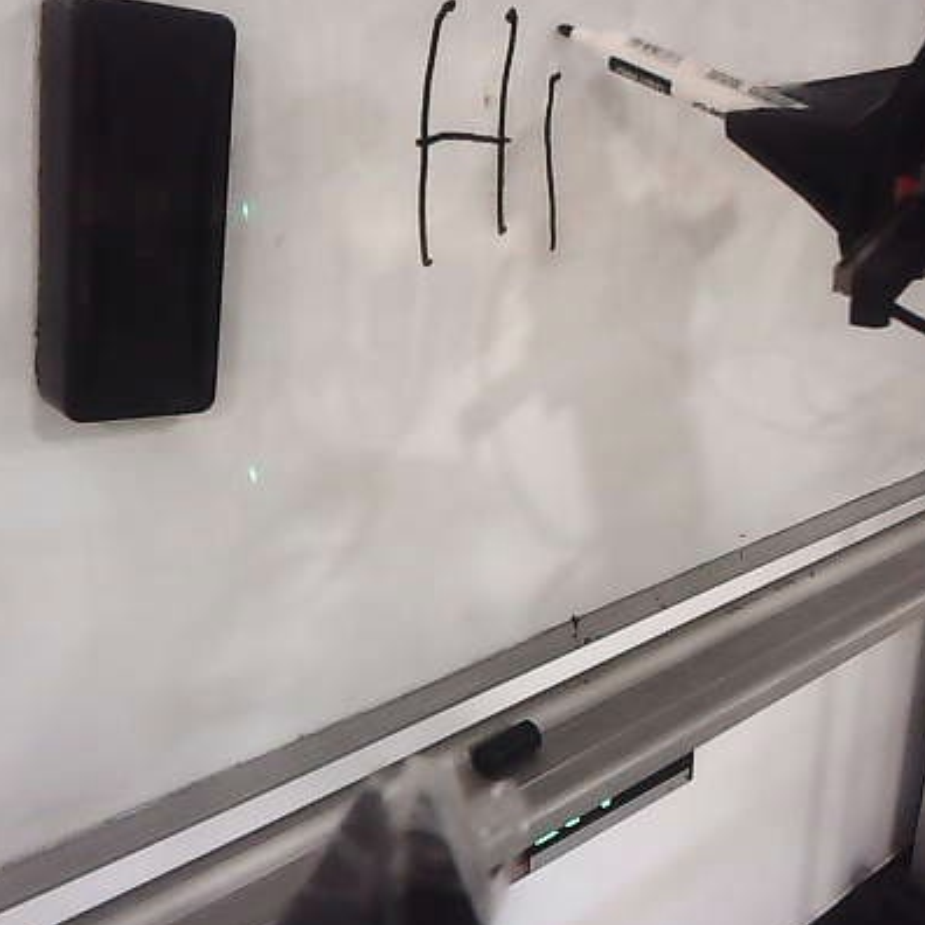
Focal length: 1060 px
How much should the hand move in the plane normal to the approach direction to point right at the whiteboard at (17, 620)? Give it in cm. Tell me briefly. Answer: Move the gripper 15.2 centimetres left and 15.9 centimetres down.
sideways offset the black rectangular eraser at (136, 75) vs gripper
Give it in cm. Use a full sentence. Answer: The side-to-side move that centers the gripper on the black rectangular eraser at (136, 75) is 9.6 centimetres left.
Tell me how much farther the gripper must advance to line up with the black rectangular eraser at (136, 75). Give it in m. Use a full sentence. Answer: The remaining forward travel before the fingers are even with the black rectangular eraser at (136, 75) is 0.248 metres.
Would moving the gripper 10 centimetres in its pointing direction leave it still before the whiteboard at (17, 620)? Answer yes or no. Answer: yes
